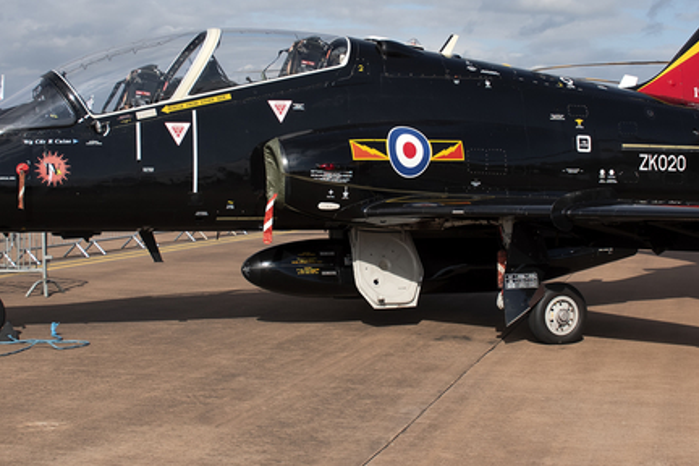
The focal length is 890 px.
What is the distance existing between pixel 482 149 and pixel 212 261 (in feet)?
26.8

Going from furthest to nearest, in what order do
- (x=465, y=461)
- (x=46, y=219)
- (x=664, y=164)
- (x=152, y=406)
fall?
(x=664, y=164) → (x=46, y=219) → (x=152, y=406) → (x=465, y=461)

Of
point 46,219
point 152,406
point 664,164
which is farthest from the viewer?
point 664,164

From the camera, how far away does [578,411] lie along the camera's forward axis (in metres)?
6.30

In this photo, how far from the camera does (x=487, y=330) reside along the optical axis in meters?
9.54

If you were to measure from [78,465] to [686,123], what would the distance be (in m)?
8.04

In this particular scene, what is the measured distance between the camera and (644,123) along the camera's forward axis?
1010 centimetres

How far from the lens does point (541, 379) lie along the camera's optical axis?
7.30 metres

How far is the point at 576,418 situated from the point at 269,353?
9.77 ft

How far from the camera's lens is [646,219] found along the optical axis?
8.01 meters

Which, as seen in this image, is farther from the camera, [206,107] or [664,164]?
[664,164]

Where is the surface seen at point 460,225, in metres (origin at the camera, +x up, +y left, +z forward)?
(0.09, -1.17, 9.46)

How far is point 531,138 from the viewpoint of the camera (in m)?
9.43

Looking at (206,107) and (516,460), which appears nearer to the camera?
(516,460)

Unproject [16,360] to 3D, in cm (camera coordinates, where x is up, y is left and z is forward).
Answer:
(-109, 287, 763)

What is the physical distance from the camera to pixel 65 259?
1644 cm

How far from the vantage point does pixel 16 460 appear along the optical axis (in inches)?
197

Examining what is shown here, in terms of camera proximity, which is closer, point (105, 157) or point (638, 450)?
point (638, 450)

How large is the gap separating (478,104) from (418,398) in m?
3.85

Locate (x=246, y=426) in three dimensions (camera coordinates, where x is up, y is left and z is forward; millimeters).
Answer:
(-1226, 662, 5744)

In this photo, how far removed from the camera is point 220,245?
65.9 feet

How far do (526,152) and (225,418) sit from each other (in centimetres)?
481

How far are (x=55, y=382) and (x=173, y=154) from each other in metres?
2.47
